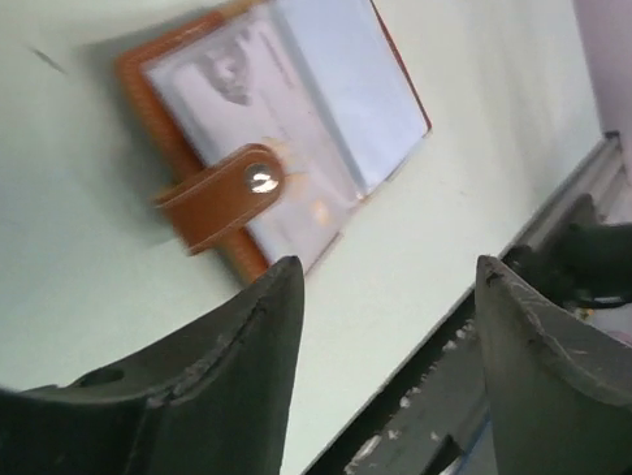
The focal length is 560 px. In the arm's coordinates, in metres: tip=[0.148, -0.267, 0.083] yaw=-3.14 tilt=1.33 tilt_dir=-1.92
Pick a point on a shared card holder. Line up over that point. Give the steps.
Shared card holder: pixel (224, 193)
Where the gripper would land: (211, 288)
Gap right in the picture ≈ -0.017 m (measured in the arm's xy plane; from this camera angle, the point appears right of the landing spot)
Gap up in the picture ≈ 0.025 m
Picture right, in the arm's axes = (cos(yaw), sin(yaw)) = (cos(-3.14), sin(-3.14)) = (-1.000, -0.002)
Picture up, in the arm's axes = (-sin(yaw), cos(yaw)) = (0.002, -1.000)
Move = gap right · picture right + gap up · picture up = -0.017 · (-1.000, -0.002) + 0.025 · (0.002, -1.000) = (0.017, -0.025) m
Target = tip + move = (0.148, -0.267) + (0.017, -0.025) = (0.165, -0.292) m
Distance to move = √(0.017² + (-0.025)²) = 0.030 m
Lined up already (within 0.02 m)? 0.030 ≥ 0.02, so no
